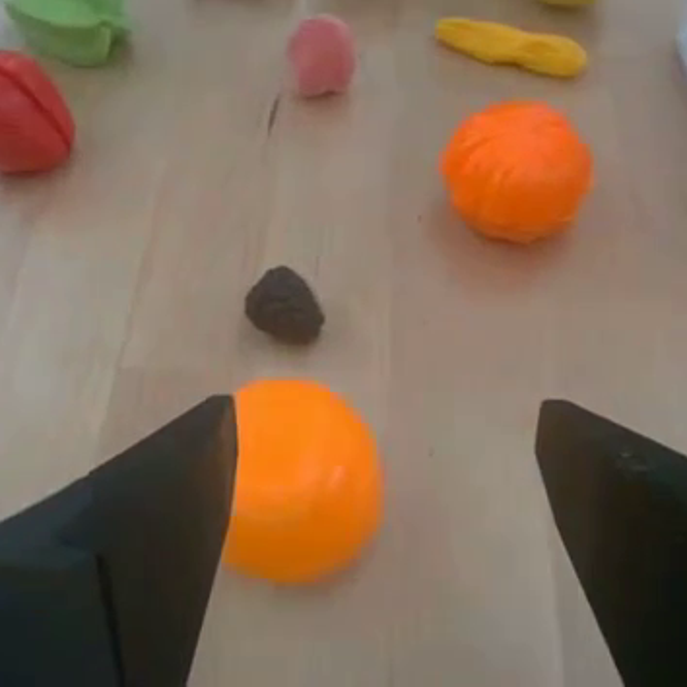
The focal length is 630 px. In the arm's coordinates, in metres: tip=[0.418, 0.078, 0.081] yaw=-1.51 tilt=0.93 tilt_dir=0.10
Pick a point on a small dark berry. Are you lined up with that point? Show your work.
Small dark berry: pixel (284, 305)
Spot straight below the gripper: (382, 557)
Offset right in the image ~ -0.029 m
Offset up in the image ~ 0.076 m
Image right, in the arm's axes = (cos(yaw), sin(yaw)) = (cos(-1.51), sin(-1.51)) = (0.061, -0.998)
Image up, in the arm's axes = (-sin(yaw), cos(yaw)) = (0.998, 0.061)
Move = offset right * image right + offset up * image up = -0.029 * (0.061, -0.998) + 0.076 * (0.998, 0.061) = (0.074, 0.034) m
New position = tip + move = (0.418, 0.078) + (0.074, 0.034) = (0.492, 0.112) m
Length of the move = sqrt(0.074**2 + 0.034**2) = 0.081 m
Lined up (within 0.02 m)? 0.081 >= 0.02, so no
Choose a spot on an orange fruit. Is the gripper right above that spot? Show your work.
Orange fruit: pixel (299, 480)
Spot straight below the gripper: (382, 557)
Offset right in the image ~ -0.020 m
Offset up in the image ~ 0.007 m
Image right, in the arm's axes = (cos(yaw), sin(yaw)) = (cos(-1.51), sin(-1.51)) = (0.061, -0.998)
Image up, in the arm's axes = (-sin(yaw), cos(yaw)) = (0.998, 0.061)
Move = offset right * image right + offset up * image up = -0.020 * (0.061, -0.998) + 0.007 * (0.998, 0.061) = (0.006, 0.020) m
New position = tip + move = (0.418, 0.078) + (0.006, 0.020) = (0.424, 0.098) m
Length of the move = sqrt(0.006**2 + 0.020**2) = 0.021 m
Lined up (within 0.02 m)? 0.021 >= 0.02, so no
